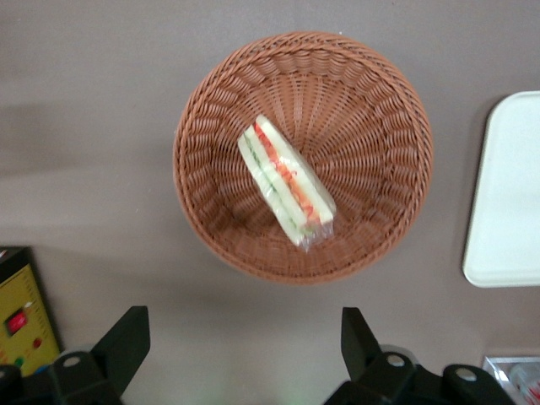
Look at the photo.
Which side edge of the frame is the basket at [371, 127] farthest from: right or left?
left
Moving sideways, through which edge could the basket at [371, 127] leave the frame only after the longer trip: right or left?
left
